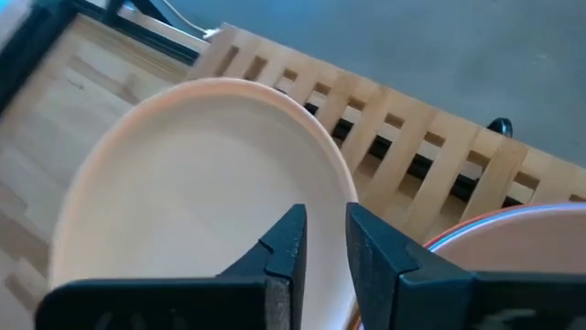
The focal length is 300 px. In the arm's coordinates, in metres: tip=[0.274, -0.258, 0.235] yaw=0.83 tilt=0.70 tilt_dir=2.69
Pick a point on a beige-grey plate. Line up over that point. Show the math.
Beige-grey plate: at (218, 154)
Where the gripper would land: (358, 246)
Error right in the image ≈ -0.080 m
Error up in the image ≈ 0.050 m
Image right, in the arm's axes = (cos(yaw), sin(yaw)) = (cos(0.83), sin(0.83)) = (0.675, 0.738)
Image up, in the arm's axes = (-sin(yaw), cos(yaw)) = (-0.738, 0.675)
Move = error right * image right + error up * image up = -0.080 * (0.675, 0.738) + 0.050 * (-0.738, 0.675) = (-0.091, -0.025) m
Target = tip + move = (0.274, -0.258) + (-0.091, -0.025) = (0.183, -0.283) m
Length of the move = sqrt((-0.091)^2 + (-0.025)^2) = 0.094 m
Lined up before the move (within 0.02 m)? 0.094 >= 0.02, so no
